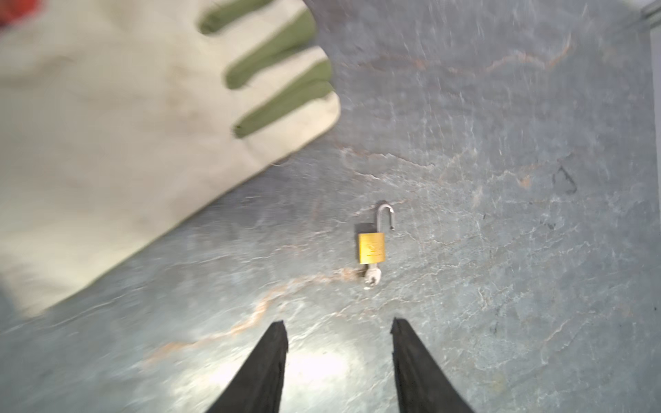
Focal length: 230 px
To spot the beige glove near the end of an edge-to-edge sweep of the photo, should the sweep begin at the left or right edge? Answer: Right.
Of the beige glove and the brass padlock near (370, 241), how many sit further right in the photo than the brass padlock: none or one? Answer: None.
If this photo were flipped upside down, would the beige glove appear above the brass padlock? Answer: No.
